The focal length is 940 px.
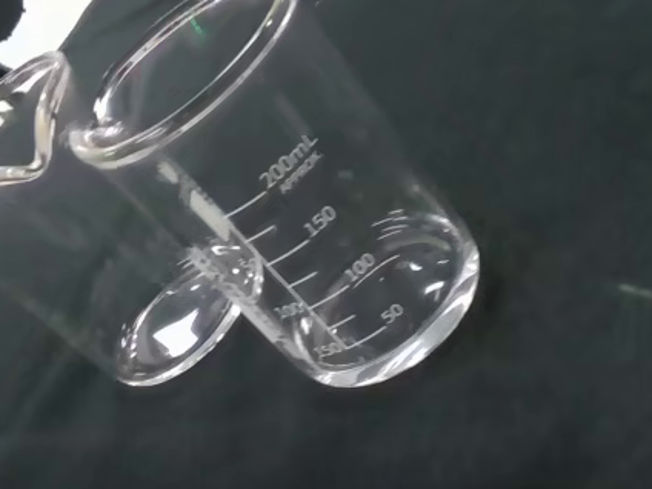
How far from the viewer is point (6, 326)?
423 millimetres

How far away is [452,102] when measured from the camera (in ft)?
1.072

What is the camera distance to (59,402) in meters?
0.350

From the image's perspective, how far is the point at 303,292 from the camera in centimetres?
23.3

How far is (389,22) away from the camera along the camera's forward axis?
1.311ft

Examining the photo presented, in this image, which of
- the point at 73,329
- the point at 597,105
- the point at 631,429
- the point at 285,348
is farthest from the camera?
the point at 73,329

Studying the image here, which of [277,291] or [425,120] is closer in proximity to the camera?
[277,291]

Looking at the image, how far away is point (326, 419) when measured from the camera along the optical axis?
0.256 m

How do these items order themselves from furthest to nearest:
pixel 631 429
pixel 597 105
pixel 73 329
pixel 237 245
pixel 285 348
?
pixel 73 329, pixel 597 105, pixel 285 348, pixel 237 245, pixel 631 429

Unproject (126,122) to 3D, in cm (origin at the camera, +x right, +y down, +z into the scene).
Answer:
(-5.3, -3.3, 25.2)

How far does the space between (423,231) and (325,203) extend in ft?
0.114

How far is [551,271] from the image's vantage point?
9.58 inches

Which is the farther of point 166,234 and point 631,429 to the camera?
point 166,234

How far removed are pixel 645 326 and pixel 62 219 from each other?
179 millimetres

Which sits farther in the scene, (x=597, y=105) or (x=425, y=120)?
(x=425, y=120)

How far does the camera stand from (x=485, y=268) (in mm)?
259

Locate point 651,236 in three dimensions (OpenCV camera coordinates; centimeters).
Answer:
(7.9, -0.2, 23.1)

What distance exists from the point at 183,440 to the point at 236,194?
0.343ft

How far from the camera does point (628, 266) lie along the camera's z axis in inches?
9.02

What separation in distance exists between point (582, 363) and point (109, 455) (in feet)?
0.534

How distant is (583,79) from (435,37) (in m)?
0.088

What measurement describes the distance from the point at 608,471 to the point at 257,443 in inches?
4.16

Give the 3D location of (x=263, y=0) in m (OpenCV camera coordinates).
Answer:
(-0.015, -0.061, 0.235)
